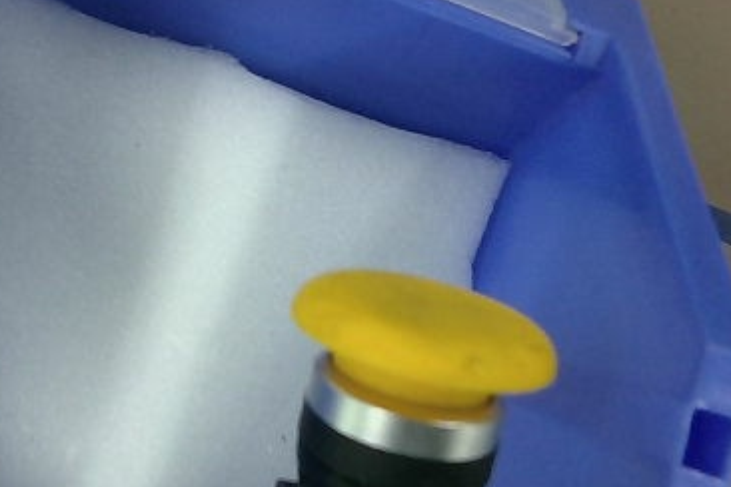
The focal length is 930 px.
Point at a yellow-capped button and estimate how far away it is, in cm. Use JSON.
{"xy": [424, 346], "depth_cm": 13.2}
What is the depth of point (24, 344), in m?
0.25
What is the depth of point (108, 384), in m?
0.25
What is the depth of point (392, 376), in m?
0.13
